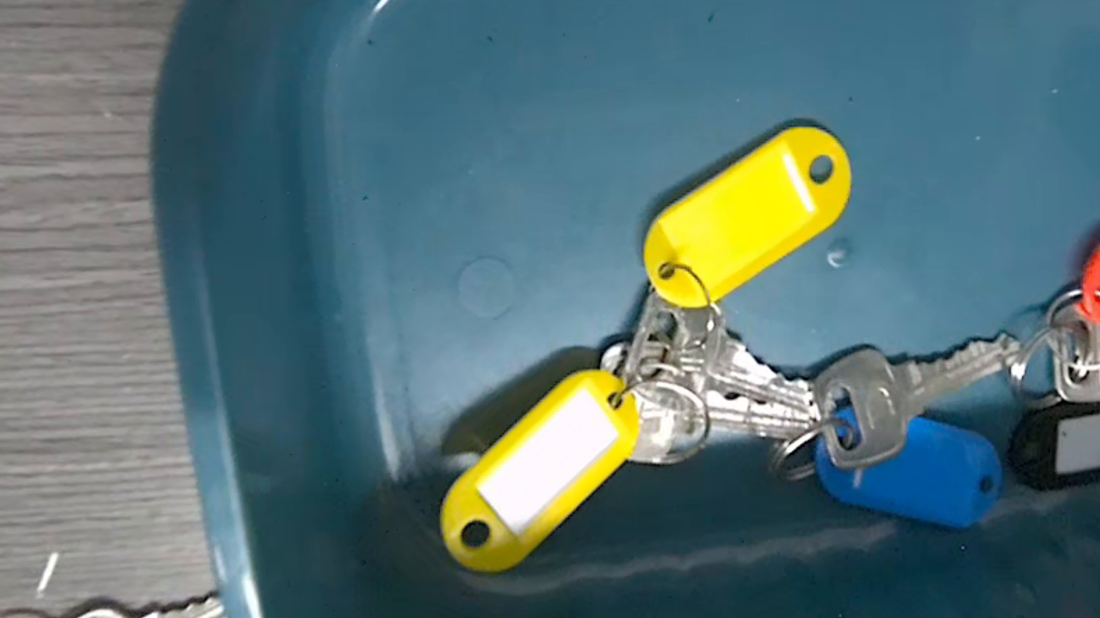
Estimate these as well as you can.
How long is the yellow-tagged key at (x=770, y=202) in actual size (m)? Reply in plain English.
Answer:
Roughly 0.049 metres.
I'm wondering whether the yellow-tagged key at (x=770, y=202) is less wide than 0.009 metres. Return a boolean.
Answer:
False
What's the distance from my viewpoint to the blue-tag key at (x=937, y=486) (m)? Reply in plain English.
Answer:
About 0.219 metres from the camera.
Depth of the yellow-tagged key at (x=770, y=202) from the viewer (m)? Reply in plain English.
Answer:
Somewhere near 0.195 metres.
